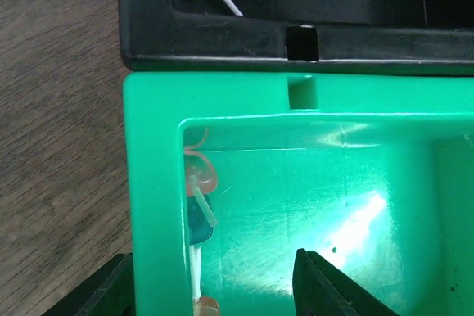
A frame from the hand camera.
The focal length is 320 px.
Question: Q: lateral offset of the black bin @ (x=146, y=29) from the end effector's fingertips. Use centimetres.
Answer: Left by 1.3 cm.

